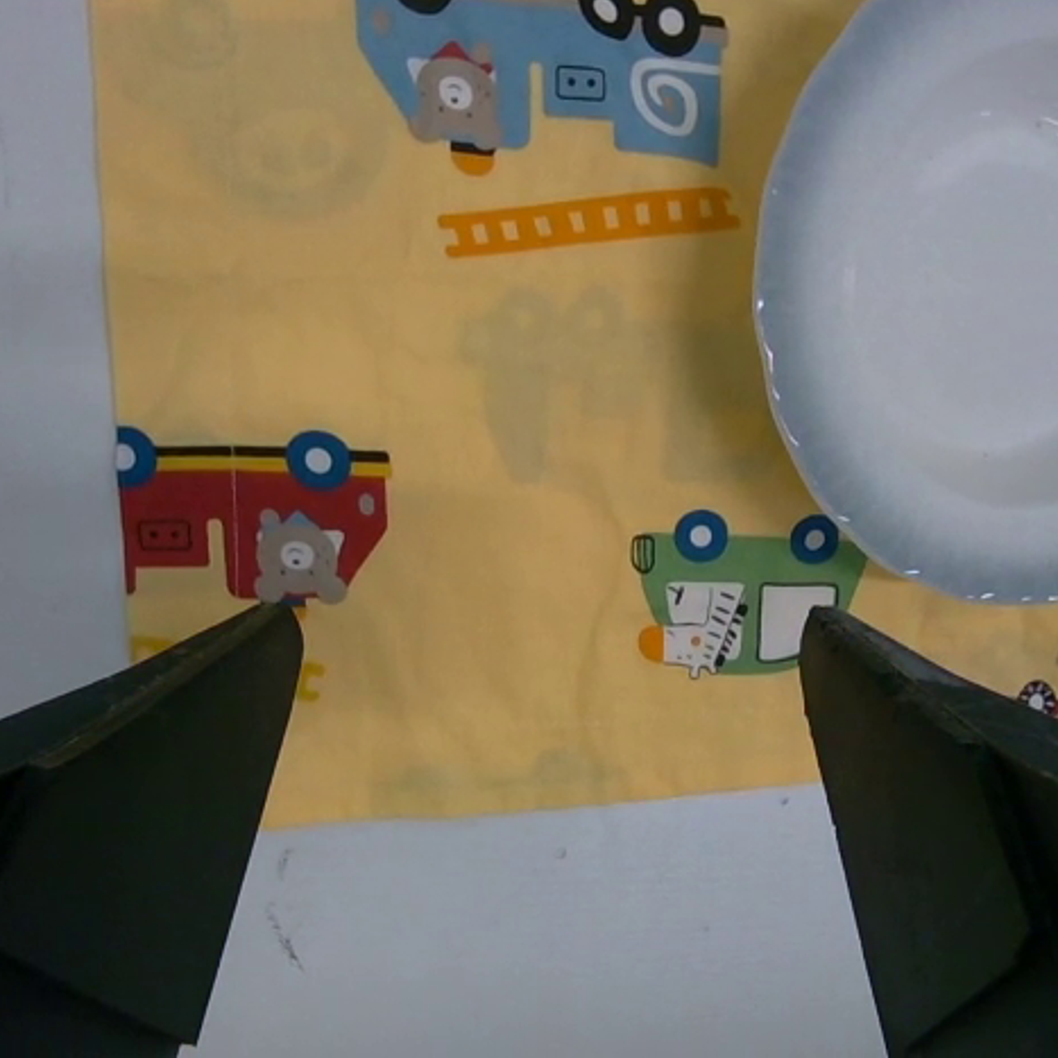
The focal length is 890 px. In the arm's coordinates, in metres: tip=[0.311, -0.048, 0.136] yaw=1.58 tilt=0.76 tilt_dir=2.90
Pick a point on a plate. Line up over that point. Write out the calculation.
Plate: pixel (1029, 263)
Where the gripper would land: (464, 517)
Offset right in the image: about 0.190 m
Offset up in the image: about 0.079 m
Image right, in the arm's axes = (cos(yaw), sin(yaw)) = (cos(1.58), sin(1.58)) = (-0.009, 1.000)
Image up, in the arm's axes = (-sin(yaw), cos(yaw)) = (-1.000, -0.009)
Move = offset right * image right + offset up * image up = 0.190 * (-0.009, 1.000) + 0.079 * (-1.000, -0.009) = (-0.081, 0.189) m
New position = tip + move = (0.311, -0.048) + (-0.081, 0.189) = (0.230, 0.141) m
Distance to move = sqrt((-0.081)^2 + 0.189^2) = 0.206 m
Lined up to begin with (within 0.02 m)? 0.206 >= 0.02, so no
